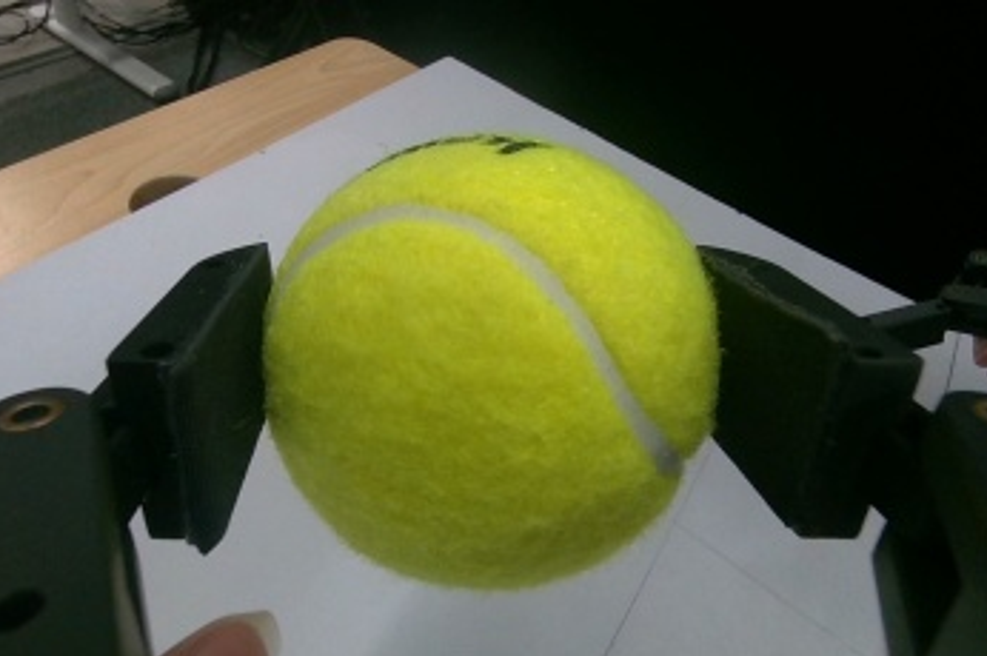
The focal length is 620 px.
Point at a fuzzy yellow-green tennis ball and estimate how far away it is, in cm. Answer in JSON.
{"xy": [483, 355], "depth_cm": 7.8}
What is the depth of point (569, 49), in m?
0.991
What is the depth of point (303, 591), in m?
0.216
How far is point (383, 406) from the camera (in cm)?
8.3
